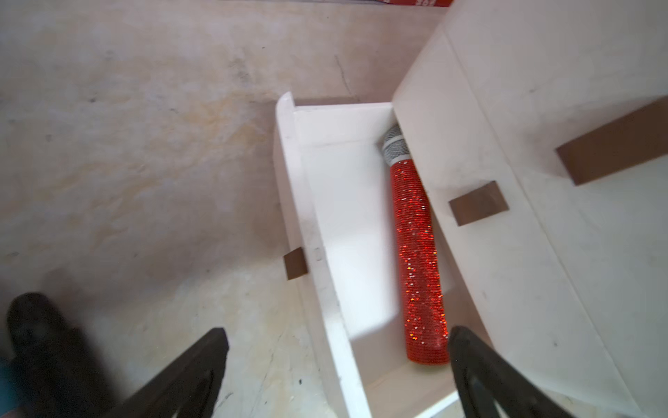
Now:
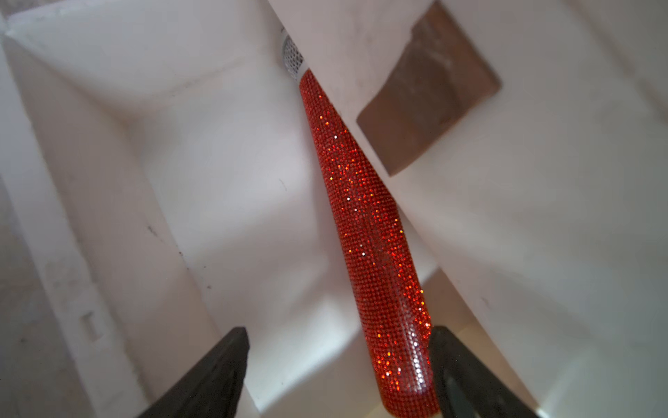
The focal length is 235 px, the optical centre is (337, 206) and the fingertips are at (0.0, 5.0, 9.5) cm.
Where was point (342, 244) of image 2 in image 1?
[401, 256]
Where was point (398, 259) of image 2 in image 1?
[432, 276]
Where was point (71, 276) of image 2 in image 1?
[311, 229]
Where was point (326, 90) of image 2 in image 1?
[424, 179]
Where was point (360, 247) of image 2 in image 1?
[412, 264]
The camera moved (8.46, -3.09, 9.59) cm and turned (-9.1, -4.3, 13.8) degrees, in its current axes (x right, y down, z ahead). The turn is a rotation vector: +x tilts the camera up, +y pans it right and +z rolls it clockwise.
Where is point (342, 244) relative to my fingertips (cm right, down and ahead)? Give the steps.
Match in image 1: (401, 256)
Lens distortion: small
Corrected for the turn = (401, 256) rotated by (9.1, 4.3, -13.8) degrees = (425, 200)
Shift in x = 425 − 342 = 83 px
Pixels from centre = 425 − 337 = 88 px
Depth = (focal length × move right − pixels from centre × move ahead) ÷ shift = (235 × 8.46 − 88 × 9.59) ÷ 83 = (1988.1 − 843.92) ÷ 83 = 1144.18 ÷ 83 = 13.8 cm
Right of the camera = (x − centre x) × depth ÷ focal length = (342 − 337) × 13.8 ÷ 235 = 0.3 cm
Down from the camera = (y − centre y) × depth ÷ focal length = (244 − 206) × 13.8 ÷ 235 = 2.2 cm
Offset = (right, down, depth) − fingertips = (0.3, 2.2, 13.8) − (0.0, 5.0, 9.5) = (0.3, -2.8, 4.3) cm
Between the fingers? no
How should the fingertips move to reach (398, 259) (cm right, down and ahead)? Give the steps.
Match in image 1: (432, 276)
Lens distortion: small
Corrected for the turn = (432, 276) rotated by (9.1, 4.3, -13.8) degrees = (460, 212)
Shift in x = 460 − 398 = 62 px
Pixels from centre = 460 − 337 = 123 px
Depth = (focal length × move right − pixels from centre × move ahead) ÷ shift = (235 × 8.46 − 123 × 9.59) ÷ 62 = (1988.1 − 1179.57) ÷ 62 = 808.53 ÷ 62 = 13.0 cm
Right of the camera ≈ 3.4 cm
Down from the camera ≈ 2.8 cm
Offset = (right, down, depth) − fingertips = (3.4, 2.8, 13.0) − (0.0, 5.0, 9.5) = (3.4, -2.2, 3.5) cm
Between the fingers? no
